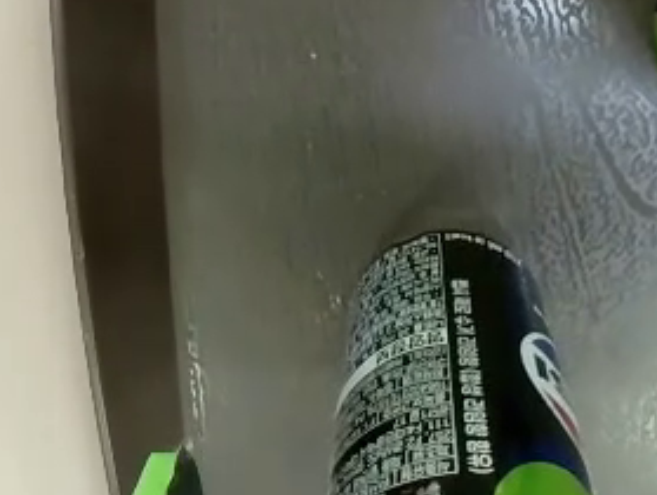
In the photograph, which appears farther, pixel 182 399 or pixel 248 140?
pixel 182 399

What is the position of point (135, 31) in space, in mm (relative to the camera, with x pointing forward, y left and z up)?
(206, 49, 53)

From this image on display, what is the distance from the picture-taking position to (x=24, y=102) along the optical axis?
0.223m

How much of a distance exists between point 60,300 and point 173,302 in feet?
0.120

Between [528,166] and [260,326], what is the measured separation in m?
0.089

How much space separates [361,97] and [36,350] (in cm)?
13.0

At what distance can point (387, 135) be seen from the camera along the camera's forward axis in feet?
0.719

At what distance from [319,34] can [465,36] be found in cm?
3.7

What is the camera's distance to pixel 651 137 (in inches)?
8.47

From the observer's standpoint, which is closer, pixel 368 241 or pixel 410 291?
pixel 410 291

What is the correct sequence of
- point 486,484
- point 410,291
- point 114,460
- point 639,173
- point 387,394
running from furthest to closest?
point 114,460, point 639,173, point 410,291, point 387,394, point 486,484

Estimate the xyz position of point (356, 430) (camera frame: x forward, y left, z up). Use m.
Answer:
(0.161, -0.005, -0.035)

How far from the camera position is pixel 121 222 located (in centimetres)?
22.0

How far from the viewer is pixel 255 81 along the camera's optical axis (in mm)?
215

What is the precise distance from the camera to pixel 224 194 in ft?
0.751

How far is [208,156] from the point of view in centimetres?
22.5

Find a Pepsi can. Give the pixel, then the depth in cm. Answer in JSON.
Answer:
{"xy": [446, 420], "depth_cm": 14.8}

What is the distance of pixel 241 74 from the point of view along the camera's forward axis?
215mm
